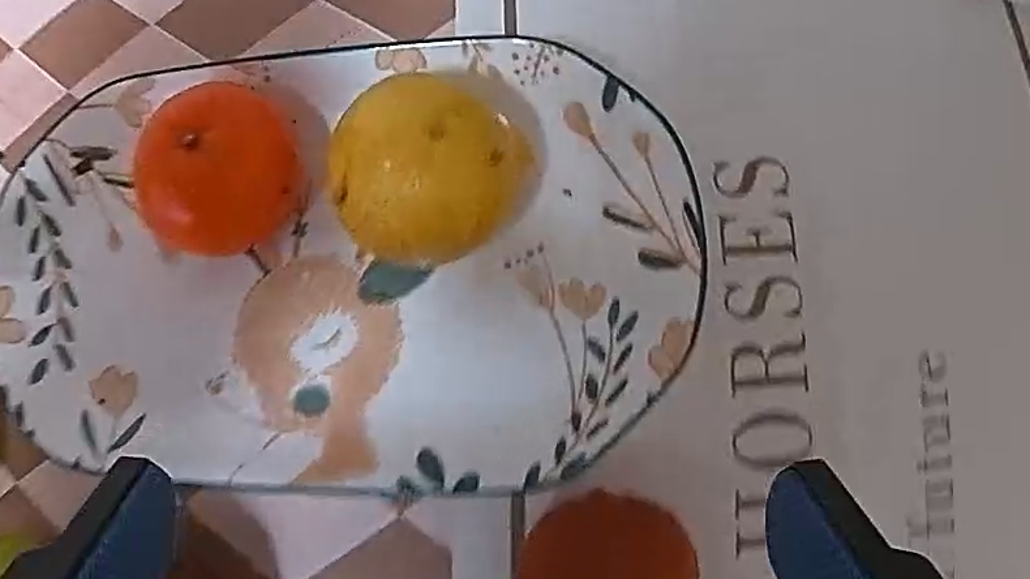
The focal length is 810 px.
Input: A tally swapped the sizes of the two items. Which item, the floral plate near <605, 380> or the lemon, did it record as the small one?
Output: The floral plate.
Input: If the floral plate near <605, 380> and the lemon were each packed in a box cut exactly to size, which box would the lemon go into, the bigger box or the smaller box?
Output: The smaller box.
